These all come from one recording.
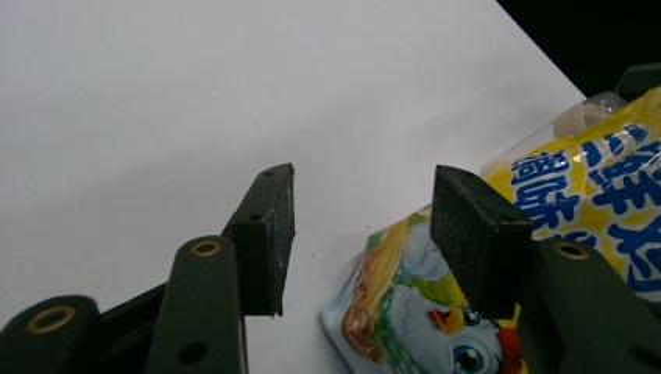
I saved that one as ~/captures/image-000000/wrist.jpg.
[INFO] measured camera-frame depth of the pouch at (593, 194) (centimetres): 11
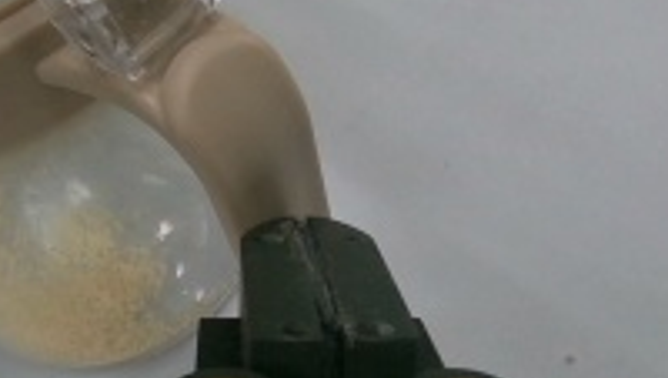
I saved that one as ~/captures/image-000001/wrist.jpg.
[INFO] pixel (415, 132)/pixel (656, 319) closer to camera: pixel (656, 319)
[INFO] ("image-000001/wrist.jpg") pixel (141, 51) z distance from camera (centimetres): 8
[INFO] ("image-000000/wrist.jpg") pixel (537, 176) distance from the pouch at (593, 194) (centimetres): 2
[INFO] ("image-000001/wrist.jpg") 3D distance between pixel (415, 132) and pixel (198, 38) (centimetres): 11
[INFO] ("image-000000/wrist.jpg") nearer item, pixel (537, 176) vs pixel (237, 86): pixel (537, 176)
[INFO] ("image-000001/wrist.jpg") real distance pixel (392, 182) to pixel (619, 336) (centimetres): 6
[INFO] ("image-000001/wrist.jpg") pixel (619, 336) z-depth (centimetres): 15
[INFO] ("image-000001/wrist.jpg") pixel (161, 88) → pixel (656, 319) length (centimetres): 12
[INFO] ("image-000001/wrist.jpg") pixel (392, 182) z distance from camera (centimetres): 18
